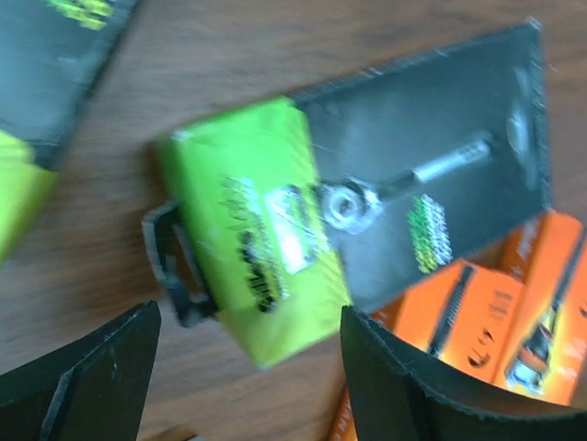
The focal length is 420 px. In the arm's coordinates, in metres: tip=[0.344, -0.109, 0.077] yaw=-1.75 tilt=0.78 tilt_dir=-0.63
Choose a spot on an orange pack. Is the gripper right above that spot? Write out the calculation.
Orange pack: at (562, 273)
Where the gripper would land: (236, 303)
Gap right in the picture ≈ 0.254 m
Gap up in the picture ≈ -0.017 m, after correcting for the viewing angle (in raw pixels, the point is above the landing spot)
Picture right, in the arm's axes = (cos(yaw), sin(yaw)) = (cos(-1.75), sin(-1.75)) = (-0.178, -0.984)
Picture up, in the arm's axes = (-sin(yaw), cos(yaw)) = (0.984, -0.178)
Move = gap right × picture right + gap up × picture up = 0.254 × (-0.178, -0.984) + (-0.017) × (0.984, -0.178) = (-0.062, -0.247) m
Goal = tip + move = (0.344, -0.109) + (-0.062, -0.247) = (0.282, -0.356) m
Distance to move = √((-0.062)² + (-0.247)²) = 0.255 m
Lined up (within 0.02 m)? 0.255 ≥ 0.02, so no
